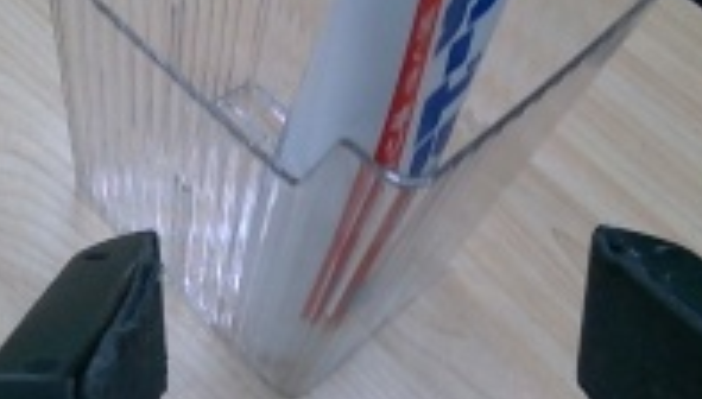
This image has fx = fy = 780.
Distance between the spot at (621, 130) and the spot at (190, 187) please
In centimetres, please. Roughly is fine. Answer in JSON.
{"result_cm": 21}
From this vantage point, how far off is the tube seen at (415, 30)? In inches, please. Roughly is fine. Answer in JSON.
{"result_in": 5}
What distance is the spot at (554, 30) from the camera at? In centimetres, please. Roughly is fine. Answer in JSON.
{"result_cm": 21}
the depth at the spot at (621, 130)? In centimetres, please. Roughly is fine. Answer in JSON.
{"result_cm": 32}
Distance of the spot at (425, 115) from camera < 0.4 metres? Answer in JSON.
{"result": true}
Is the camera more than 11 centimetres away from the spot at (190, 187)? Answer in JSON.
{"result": true}
